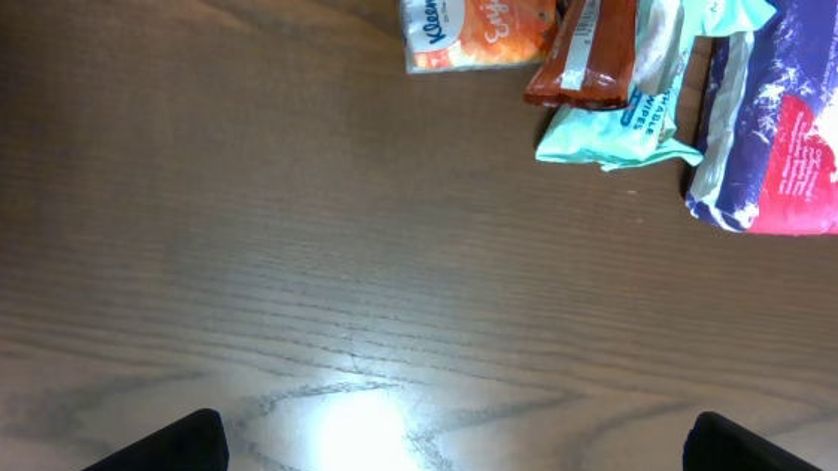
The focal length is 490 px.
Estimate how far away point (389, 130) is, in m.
0.256
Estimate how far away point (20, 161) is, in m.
0.235
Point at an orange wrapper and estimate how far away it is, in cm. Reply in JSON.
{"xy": [467, 35], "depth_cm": 22.1}
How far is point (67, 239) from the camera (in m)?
0.245
